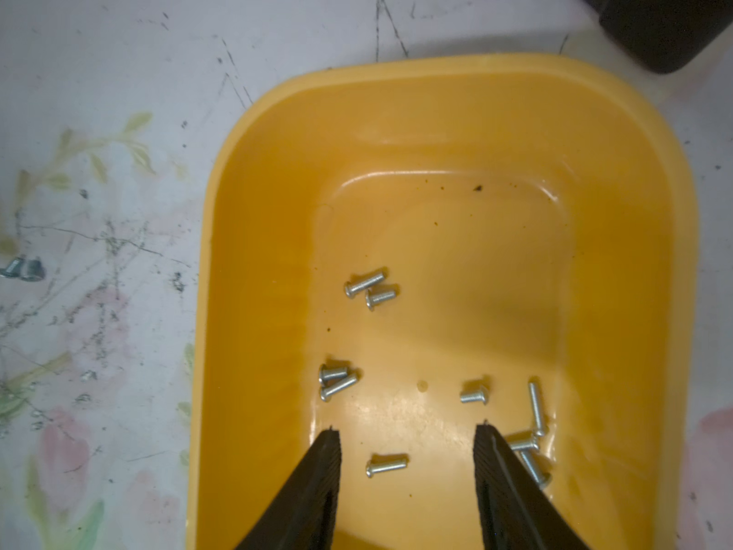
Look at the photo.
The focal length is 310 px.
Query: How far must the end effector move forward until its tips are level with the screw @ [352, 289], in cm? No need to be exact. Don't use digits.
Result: Eight centimetres.
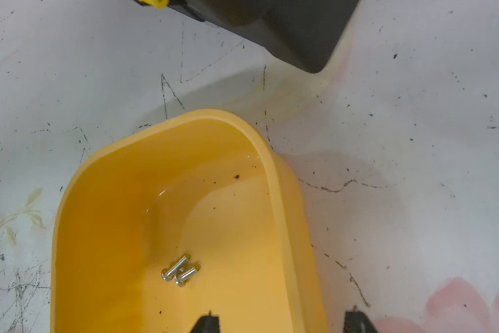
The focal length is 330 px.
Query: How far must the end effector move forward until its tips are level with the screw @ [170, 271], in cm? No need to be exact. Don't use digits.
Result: Eleven centimetres.
